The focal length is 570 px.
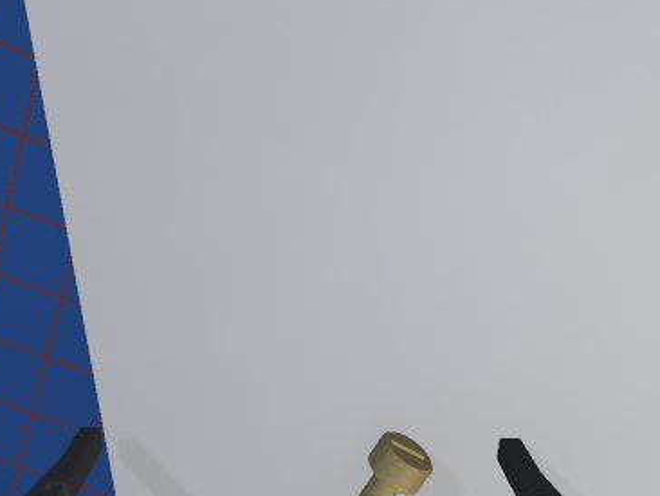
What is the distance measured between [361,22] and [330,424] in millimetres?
102

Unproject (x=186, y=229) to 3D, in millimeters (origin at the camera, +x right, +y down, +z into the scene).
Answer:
(-36, -4, 140)

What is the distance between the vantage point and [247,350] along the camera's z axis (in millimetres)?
149

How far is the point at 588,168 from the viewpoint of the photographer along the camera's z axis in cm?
13.7

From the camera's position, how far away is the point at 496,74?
13.2 centimetres

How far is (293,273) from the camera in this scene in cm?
14.3

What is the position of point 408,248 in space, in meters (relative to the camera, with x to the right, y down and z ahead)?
(0.019, 0.000, 0.142)

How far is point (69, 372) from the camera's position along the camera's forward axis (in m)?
0.153

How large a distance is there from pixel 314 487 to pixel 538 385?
2.66 inches

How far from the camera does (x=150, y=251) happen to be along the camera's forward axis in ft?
0.465

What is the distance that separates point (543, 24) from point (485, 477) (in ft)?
0.381

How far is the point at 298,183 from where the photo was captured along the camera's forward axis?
0.451 ft

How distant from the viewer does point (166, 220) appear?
0.140 metres
